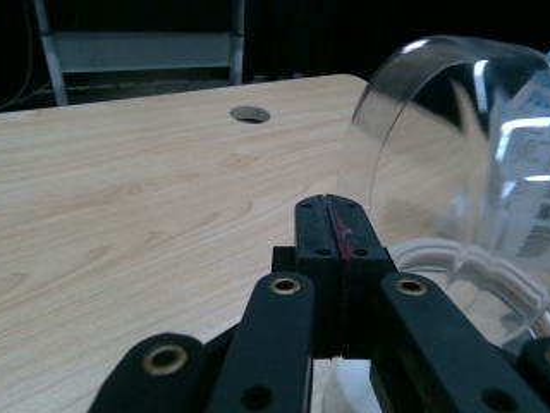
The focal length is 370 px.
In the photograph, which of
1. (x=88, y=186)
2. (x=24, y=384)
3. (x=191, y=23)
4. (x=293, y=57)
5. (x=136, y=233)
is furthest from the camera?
(x=293, y=57)

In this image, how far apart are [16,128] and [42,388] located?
27.9 cm

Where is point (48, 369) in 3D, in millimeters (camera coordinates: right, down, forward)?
(-116, 83, 194)

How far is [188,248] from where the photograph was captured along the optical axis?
0.887 ft

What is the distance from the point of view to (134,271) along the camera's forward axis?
249 millimetres

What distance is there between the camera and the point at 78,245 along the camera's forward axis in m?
0.261

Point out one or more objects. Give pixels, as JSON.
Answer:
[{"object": "lid", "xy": [475, 172]}]

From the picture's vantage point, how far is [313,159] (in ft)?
1.281

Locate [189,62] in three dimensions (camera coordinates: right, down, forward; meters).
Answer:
(-0.366, -0.622, 1.618)

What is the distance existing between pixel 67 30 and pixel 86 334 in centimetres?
153.3

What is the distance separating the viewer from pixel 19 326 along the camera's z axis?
0.689 feet

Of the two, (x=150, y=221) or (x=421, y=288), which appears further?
(x=150, y=221)

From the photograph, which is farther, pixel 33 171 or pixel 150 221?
pixel 33 171

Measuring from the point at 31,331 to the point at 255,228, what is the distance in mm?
157

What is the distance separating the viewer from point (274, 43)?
1952mm

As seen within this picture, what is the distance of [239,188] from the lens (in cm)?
33.5

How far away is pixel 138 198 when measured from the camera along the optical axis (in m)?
0.307

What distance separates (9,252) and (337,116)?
0.379 meters
